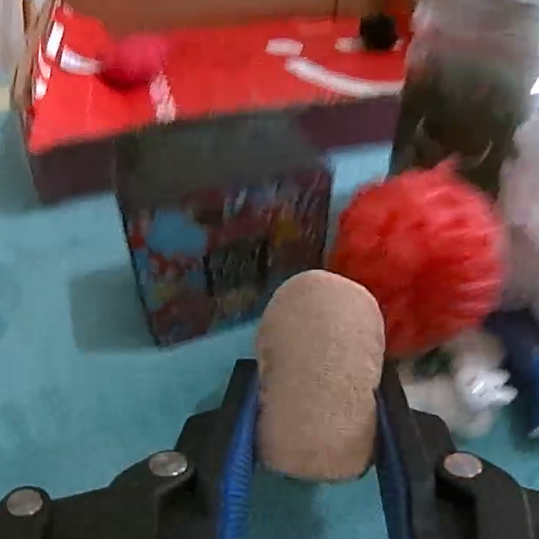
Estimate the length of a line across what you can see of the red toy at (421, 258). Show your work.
Actual size ≈ 4.9 cm
Edge pixels: (383, 181), (458, 333)
Size in the image = √((458 − 383)² + (333 − 181)²) = 169 px
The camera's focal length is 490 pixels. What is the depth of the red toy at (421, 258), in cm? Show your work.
Distance = focal length × actual size ÷ size in the image = 490 × 4.9 ÷ 169 = 14.2 cm
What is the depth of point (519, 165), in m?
0.166
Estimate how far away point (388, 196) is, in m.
0.135
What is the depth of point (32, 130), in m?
0.198
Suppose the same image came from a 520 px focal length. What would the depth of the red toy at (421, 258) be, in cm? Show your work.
Distance = focal length × actual size ÷ size in the image = 520 × 4.9 ÷ 169 = 15.1 cm
